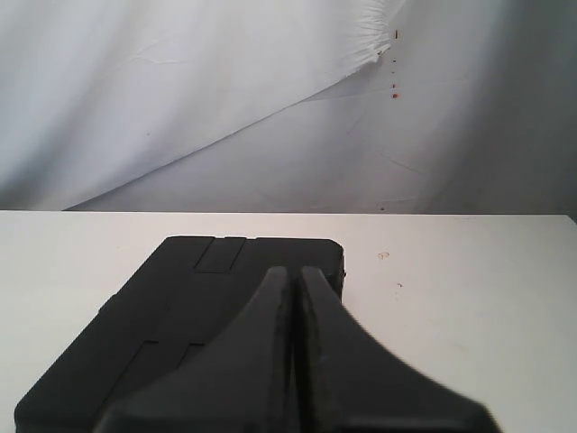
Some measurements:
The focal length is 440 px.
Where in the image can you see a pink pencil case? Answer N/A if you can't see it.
N/A
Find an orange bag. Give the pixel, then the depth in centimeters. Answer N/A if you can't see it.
N/A
Depth estimate for the case located at x=180, y=307, please. Give it in centimeters. Answer N/A if you can't see it.
Approx. 40.7 cm.
